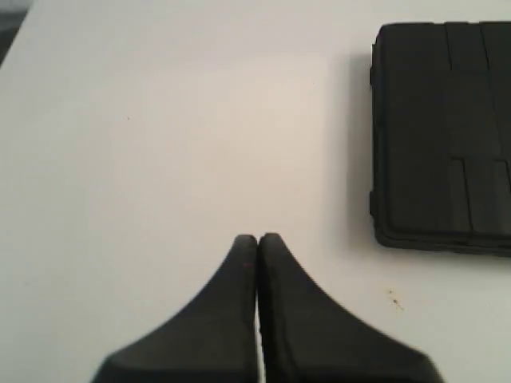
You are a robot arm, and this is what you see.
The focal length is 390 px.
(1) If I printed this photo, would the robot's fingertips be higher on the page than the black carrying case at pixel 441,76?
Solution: No
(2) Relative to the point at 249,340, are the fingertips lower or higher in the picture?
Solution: Higher
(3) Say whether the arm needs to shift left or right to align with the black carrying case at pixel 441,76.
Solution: Right
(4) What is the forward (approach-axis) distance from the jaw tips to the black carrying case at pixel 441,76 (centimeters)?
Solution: 32.9 cm
